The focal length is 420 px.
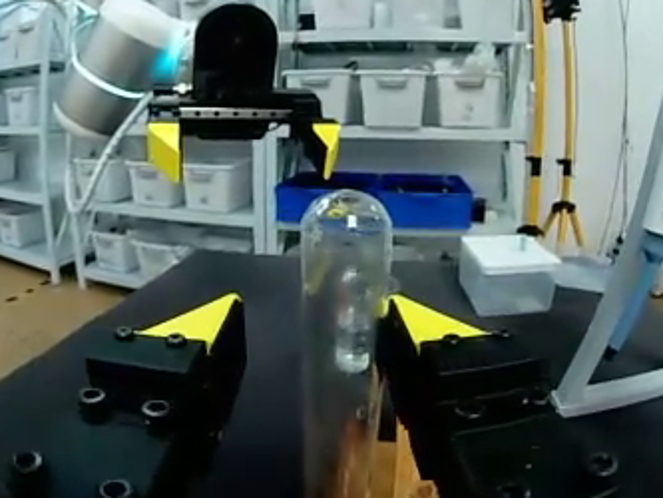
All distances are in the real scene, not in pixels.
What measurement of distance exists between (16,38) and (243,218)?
1963mm

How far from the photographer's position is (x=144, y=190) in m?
1.976

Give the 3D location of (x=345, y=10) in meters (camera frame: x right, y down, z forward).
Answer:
(0.066, -0.996, 1.572)

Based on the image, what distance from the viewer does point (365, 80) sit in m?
1.579

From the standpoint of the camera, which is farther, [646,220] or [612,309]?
[612,309]

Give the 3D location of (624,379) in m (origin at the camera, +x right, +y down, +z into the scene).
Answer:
(0.252, 0.132, 0.293)

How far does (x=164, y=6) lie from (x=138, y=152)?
3.343 feet

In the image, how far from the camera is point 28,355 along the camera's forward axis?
1462 mm

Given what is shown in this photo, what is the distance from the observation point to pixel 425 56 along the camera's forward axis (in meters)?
1.978

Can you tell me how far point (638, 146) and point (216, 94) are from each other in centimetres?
263.3

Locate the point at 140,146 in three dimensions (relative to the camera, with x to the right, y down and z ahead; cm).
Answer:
(-121.8, -60.7, 242.1)

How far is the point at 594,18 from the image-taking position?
6.012ft

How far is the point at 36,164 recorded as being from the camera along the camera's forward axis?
259.2 centimetres

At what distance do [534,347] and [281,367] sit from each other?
256mm

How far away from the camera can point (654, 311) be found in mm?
418

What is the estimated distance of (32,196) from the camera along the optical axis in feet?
7.009

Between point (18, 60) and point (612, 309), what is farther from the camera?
point (18, 60)

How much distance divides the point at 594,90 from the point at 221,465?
253.0 cm

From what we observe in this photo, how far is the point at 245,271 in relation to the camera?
63.6 centimetres

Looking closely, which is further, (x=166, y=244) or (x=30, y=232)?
(x=30, y=232)

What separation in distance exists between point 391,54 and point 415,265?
169.2cm

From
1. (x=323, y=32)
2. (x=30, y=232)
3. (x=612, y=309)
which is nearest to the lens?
(x=612, y=309)

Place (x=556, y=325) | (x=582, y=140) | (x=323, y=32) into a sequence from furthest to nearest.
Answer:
1. (x=582, y=140)
2. (x=323, y=32)
3. (x=556, y=325)
